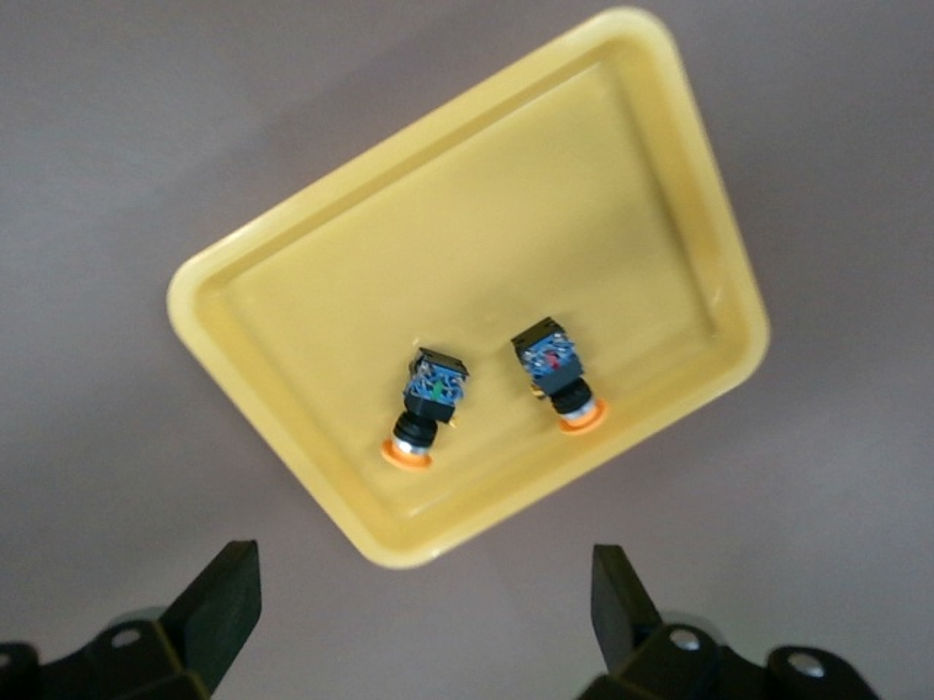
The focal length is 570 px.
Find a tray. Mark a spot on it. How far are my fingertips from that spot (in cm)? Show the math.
Where the fingertips would meet: pixel (433, 557), depth ≈ 16.4 cm
Tray: pixel (613, 190), depth ≈ 37.0 cm
Ahead = object depth − fingertip depth = 37.0 − 16.4 = 20.6 cm
Right of the fingertips ≈ 10.5 cm
Down from the fingertips ≈ -16.6 cm
Distance = √(ahead² + right² + down²) = √(20.6² + 10.5² + (-16.6)²) = 28.5 cm
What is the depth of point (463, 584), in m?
0.46
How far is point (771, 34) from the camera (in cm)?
35.2
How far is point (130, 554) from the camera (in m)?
0.40
